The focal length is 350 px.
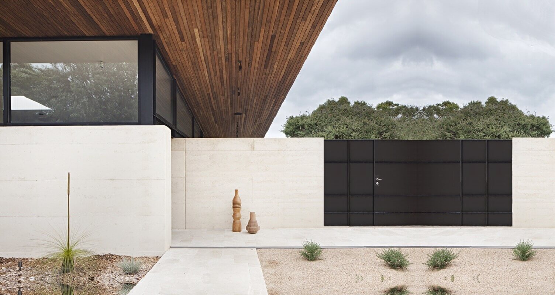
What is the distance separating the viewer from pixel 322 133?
2148 centimetres

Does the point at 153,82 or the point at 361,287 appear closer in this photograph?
the point at 361,287

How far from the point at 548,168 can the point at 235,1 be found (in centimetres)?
744

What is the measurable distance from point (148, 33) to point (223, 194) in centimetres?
353

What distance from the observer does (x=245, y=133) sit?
15141 millimetres

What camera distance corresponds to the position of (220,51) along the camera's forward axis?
5973 millimetres

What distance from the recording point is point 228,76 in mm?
7285

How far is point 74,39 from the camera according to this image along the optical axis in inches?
219

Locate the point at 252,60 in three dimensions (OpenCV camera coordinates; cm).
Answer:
(-46, -159, 640)

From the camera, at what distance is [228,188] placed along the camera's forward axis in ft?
24.4

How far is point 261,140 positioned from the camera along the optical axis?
24.6ft

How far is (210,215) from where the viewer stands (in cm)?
739

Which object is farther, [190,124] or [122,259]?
[190,124]

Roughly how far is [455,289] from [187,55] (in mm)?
5257

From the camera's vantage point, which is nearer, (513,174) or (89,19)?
(89,19)

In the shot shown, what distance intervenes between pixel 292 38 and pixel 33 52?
4.09m

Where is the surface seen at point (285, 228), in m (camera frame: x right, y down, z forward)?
(0.17, 1.71, 7.41)

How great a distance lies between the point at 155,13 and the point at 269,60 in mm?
2253

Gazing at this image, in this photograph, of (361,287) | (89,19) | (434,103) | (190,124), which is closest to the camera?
(361,287)

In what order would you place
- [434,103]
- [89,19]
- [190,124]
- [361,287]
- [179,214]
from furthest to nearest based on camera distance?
1. [434,103]
2. [190,124]
3. [179,214]
4. [89,19]
5. [361,287]

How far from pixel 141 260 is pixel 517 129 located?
64.0 feet

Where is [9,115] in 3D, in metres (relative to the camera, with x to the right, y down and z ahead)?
(-4.15, -0.49, 5.44)

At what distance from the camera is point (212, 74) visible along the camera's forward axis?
712cm
